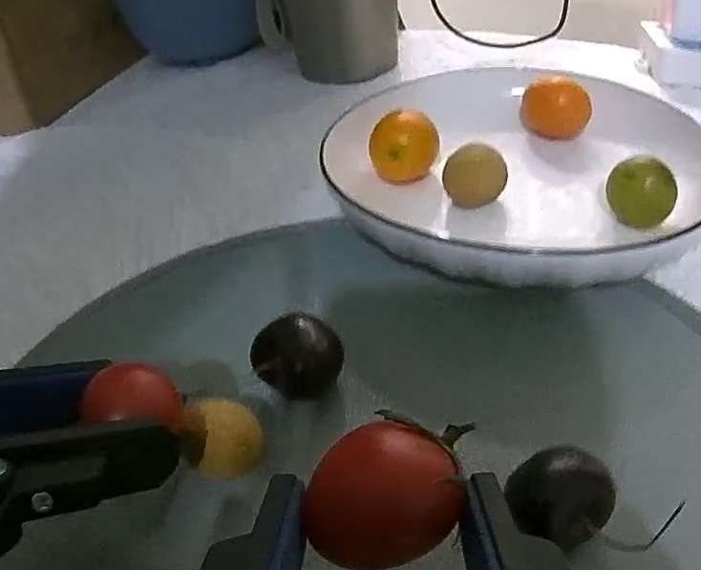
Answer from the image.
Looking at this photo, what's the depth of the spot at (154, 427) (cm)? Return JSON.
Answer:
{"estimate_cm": 13.0}
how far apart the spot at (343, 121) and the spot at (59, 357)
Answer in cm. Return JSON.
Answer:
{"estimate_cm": 16.5}
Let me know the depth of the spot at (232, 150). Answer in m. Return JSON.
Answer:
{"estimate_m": 0.334}
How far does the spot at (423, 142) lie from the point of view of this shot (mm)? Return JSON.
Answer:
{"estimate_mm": 249}
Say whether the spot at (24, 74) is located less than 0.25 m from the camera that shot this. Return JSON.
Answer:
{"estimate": false}
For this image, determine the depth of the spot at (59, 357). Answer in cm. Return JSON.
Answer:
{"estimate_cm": 22.2}
